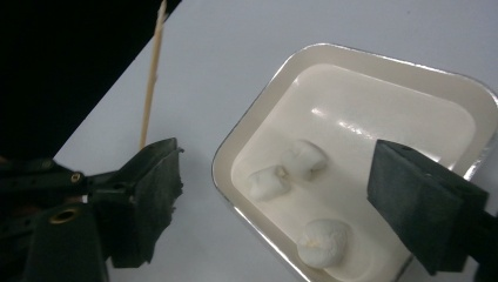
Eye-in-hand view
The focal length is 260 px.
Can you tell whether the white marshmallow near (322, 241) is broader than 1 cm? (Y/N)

Y

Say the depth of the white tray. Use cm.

Roughly 19.8 cm.

